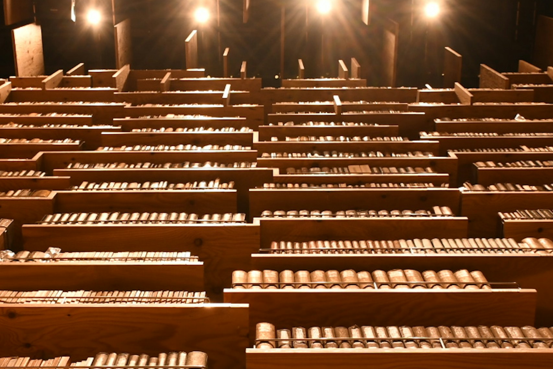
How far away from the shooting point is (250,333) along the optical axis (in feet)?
12.7

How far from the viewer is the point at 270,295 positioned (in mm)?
3846

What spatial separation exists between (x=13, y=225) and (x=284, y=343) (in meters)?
2.24

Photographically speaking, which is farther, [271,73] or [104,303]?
[271,73]

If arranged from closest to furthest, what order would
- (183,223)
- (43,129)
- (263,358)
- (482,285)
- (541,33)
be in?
(263,358)
(482,285)
(183,223)
(43,129)
(541,33)

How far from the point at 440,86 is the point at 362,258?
8490 mm

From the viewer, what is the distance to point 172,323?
371 centimetres

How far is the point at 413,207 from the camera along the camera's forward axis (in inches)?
212

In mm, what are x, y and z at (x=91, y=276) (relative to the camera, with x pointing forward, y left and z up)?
(4222, 973, -485)

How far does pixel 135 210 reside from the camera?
5.29 m

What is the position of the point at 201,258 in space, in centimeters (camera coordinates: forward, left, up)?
(478, 44, -44)

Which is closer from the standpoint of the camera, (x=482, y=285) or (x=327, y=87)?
(x=482, y=285)

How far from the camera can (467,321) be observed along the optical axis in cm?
391

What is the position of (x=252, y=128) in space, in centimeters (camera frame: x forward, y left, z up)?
(711, 21, 47)

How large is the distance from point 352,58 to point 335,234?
24.6 ft

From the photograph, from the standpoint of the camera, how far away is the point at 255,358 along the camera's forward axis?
3317 millimetres

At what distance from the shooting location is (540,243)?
15.0ft

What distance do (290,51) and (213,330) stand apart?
31.7 ft

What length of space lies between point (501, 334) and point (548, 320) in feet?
2.70

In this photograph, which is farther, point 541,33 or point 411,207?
point 541,33

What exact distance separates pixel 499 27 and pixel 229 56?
13.4ft

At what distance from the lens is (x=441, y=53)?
12.7m

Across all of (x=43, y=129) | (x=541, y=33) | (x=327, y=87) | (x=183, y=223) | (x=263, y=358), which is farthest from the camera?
(x=541, y=33)
